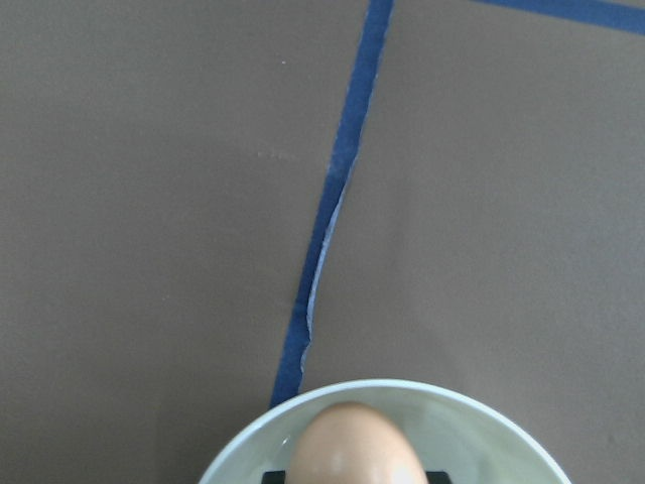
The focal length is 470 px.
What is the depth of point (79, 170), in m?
0.192
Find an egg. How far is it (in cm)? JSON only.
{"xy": [350, 444], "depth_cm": 14.0}
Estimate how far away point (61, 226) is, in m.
0.191
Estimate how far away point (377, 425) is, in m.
0.147
